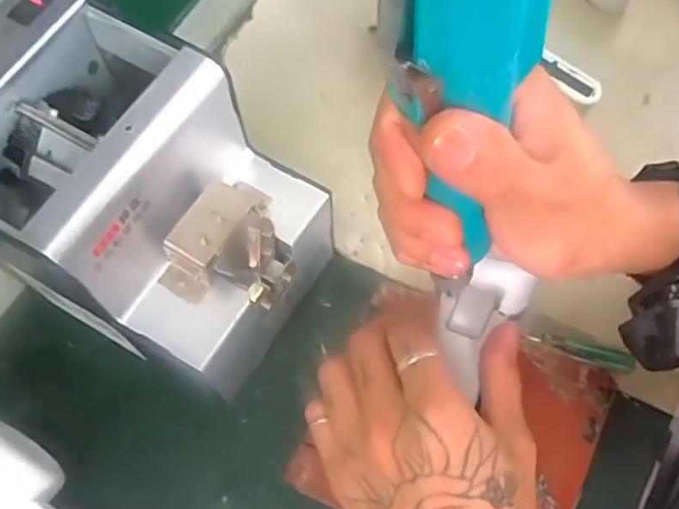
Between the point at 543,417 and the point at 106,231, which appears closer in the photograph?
the point at 106,231

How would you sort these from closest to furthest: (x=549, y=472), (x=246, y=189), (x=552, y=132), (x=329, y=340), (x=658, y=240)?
1. (x=552, y=132)
2. (x=658, y=240)
3. (x=549, y=472)
4. (x=246, y=189)
5. (x=329, y=340)

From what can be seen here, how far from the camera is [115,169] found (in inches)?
11.34

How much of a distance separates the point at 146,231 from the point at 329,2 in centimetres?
27.6

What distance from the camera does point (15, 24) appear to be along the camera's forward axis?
12.69 inches

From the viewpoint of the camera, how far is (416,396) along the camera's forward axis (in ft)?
0.89

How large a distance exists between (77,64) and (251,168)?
102 millimetres

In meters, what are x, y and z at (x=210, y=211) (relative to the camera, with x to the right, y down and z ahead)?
(-0.065, -0.020, 0.321)

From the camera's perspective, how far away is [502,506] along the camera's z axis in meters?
0.26

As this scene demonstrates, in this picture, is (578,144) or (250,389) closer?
(578,144)

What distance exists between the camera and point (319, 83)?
0.47 m

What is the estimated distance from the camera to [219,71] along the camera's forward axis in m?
0.32

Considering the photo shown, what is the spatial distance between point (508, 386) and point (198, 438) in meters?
0.19

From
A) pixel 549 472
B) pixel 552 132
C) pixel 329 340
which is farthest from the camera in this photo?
pixel 329 340

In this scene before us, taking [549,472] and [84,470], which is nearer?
[549,472]

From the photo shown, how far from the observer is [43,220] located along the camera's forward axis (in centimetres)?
27.7

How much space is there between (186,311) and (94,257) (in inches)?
2.25

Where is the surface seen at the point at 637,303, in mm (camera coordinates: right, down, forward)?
(150, 26, 310)

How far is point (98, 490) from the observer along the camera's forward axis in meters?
0.35

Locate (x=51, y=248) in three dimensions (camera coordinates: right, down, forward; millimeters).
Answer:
(-121, -1, 270)

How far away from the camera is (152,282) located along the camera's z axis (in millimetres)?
332

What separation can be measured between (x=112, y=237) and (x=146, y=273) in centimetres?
4.7

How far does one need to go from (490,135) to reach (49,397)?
0.31 metres
